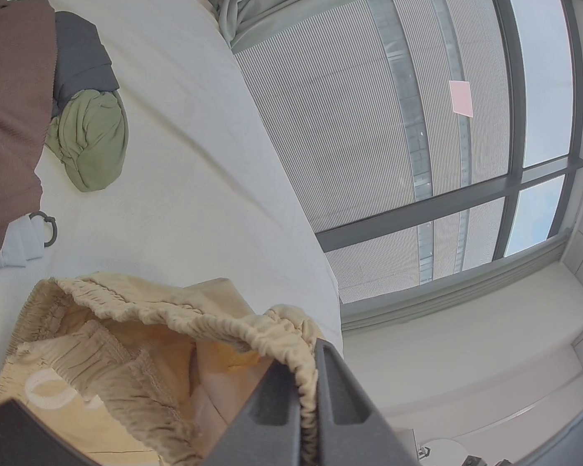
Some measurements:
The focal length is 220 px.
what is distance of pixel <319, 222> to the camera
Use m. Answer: 1.53 metres
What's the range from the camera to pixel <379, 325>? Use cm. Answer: 187 centimetres
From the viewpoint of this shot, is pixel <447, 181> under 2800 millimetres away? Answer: Yes
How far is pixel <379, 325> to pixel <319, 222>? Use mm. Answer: 1208 millimetres
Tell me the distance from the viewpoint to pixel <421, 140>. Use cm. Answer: 112 centimetres
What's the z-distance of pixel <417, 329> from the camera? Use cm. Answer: 174 centimetres
